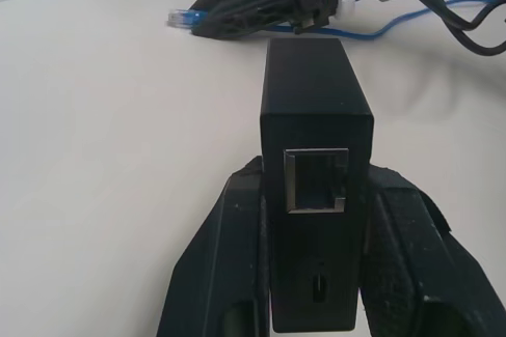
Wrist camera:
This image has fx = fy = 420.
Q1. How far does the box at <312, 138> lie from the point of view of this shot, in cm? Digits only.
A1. 7.3

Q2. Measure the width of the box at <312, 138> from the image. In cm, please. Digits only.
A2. 1.8

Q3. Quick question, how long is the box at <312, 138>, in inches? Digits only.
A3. 2.8

